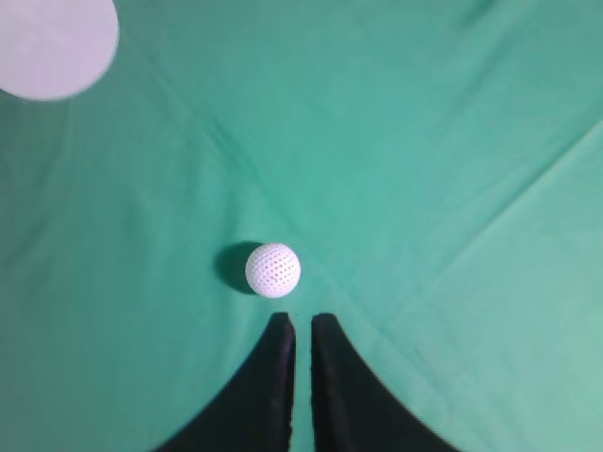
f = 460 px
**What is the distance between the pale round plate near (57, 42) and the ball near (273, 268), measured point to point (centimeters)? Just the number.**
26.5

